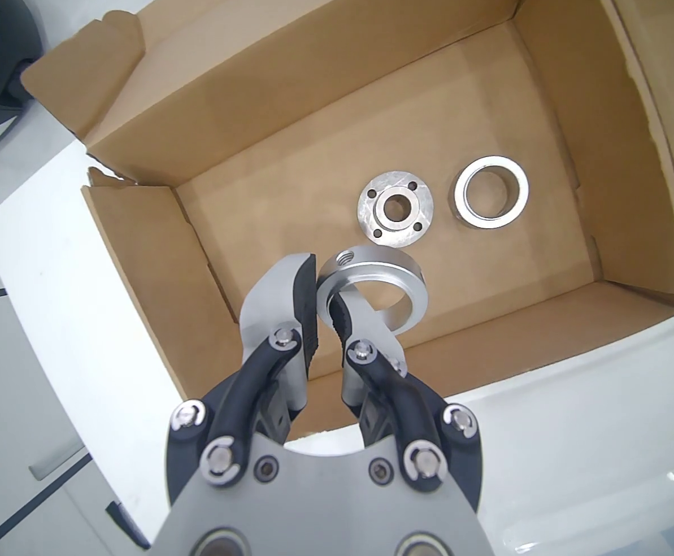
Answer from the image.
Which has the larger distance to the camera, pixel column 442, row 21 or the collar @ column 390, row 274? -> Pixel column 442, row 21
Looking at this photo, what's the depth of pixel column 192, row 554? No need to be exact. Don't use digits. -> Four centimetres
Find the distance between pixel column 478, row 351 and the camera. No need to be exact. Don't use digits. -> Nineteen centimetres
